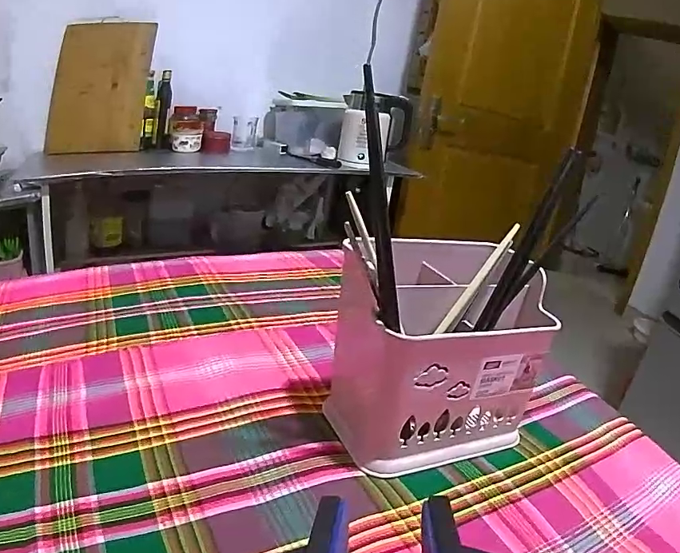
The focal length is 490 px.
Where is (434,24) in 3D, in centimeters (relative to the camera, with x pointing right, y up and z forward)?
(30.3, 91.9, 157.3)

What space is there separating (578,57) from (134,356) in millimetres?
2083

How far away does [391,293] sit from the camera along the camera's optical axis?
0.288 metres

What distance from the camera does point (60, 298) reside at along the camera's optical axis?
516mm

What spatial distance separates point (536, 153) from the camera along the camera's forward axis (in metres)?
1.896

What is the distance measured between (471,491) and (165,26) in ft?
5.475

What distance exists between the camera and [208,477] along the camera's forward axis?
0.297 meters

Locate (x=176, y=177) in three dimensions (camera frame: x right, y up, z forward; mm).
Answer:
(-538, 342, 1547)

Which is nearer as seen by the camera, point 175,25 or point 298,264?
point 298,264

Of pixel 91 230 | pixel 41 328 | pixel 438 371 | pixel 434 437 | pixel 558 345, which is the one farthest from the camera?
pixel 558 345

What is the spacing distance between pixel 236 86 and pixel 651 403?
5.373 feet

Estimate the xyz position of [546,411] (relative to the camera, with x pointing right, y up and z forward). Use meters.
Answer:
(0.193, -0.121, 0.416)

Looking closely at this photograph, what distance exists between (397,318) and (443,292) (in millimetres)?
62

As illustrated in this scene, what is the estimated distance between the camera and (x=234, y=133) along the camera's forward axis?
5.292ft

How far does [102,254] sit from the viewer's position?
1.488 m

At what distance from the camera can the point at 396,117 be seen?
146.7 cm

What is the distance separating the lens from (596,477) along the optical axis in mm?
333

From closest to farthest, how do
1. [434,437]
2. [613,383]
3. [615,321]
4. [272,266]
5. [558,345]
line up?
[434,437], [272,266], [613,383], [558,345], [615,321]

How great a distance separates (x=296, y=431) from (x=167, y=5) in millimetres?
1598

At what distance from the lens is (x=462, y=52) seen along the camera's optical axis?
5.090 ft

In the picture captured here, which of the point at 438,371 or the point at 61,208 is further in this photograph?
the point at 61,208

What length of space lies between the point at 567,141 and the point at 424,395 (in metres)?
2.027

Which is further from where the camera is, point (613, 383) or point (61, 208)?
point (613, 383)
